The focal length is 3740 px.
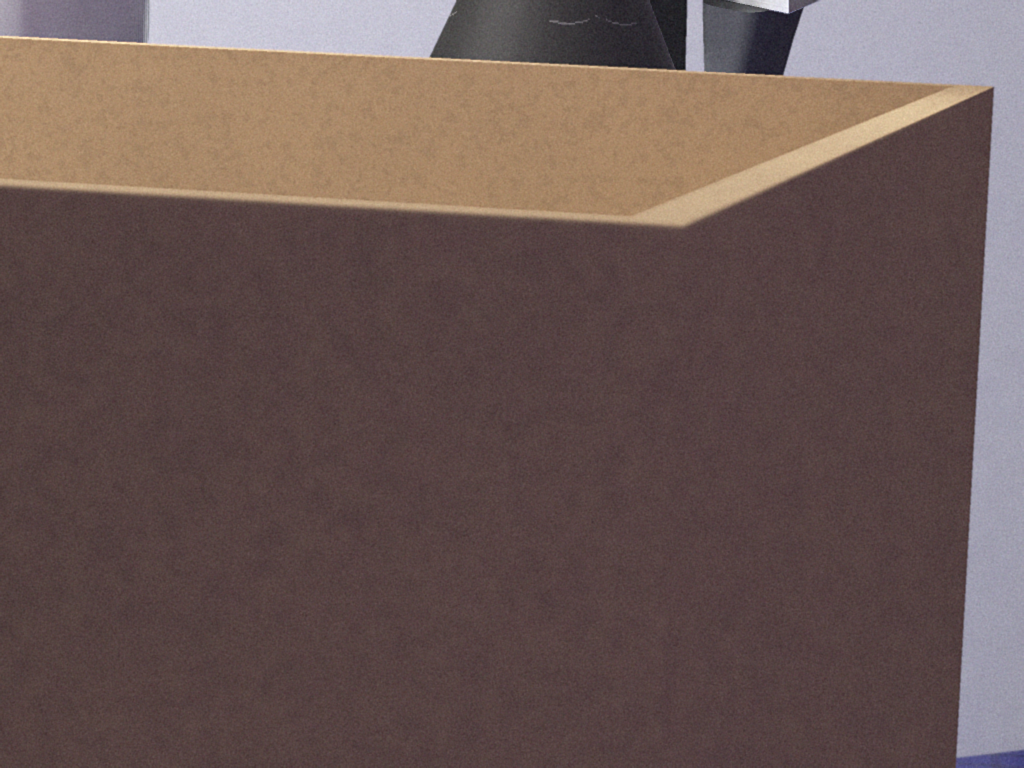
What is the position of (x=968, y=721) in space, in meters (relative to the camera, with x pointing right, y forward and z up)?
(0.538, 4.414, -0.398)

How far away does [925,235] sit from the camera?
577mm

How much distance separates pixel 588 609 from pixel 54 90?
1.109 ft

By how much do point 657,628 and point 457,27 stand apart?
0.381 metres

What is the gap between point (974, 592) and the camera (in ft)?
14.410

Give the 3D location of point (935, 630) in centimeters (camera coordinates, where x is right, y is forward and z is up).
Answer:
(7.1, 63.0, -4.1)

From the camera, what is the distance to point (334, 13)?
150.61 inches

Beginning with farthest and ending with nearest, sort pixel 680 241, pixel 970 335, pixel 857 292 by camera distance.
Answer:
pixel 970 335 → pixel 857 292 → pixel 680 241

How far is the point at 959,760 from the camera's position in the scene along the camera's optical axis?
14.429 feet

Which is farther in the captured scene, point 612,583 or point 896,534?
point 896,534

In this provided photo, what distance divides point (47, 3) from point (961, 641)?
0.742 ft

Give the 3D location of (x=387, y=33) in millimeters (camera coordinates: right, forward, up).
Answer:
(-128, 3862, 362)

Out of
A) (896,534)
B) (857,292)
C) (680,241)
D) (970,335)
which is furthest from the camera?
(970,335)

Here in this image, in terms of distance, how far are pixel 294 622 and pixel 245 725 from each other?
1.2 cm

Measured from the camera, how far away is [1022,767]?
437.5 cm

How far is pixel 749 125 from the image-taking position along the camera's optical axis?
66.7 cm

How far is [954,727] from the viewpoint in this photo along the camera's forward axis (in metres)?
0.672

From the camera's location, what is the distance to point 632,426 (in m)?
0.377

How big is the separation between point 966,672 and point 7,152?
12.384 ft

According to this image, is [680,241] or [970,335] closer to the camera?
[680,241]

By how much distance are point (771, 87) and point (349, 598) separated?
0.971 ft

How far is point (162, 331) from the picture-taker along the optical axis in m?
0.387
